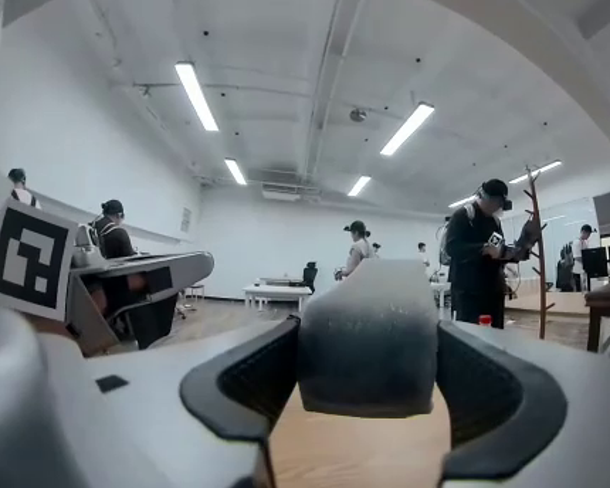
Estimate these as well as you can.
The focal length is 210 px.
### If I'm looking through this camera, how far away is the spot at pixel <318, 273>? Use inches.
Close to 248.2 inches.

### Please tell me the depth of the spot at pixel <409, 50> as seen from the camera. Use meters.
The camera is 1.778 meters from the spot at pixel <409, 50>.

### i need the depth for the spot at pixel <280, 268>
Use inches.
Its depth is about 246.3 inches.

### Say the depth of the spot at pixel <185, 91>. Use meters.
Approximately 2.821 meters.

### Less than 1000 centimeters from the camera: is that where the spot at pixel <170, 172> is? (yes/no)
Yes

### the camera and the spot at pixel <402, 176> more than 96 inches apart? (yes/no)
Yes

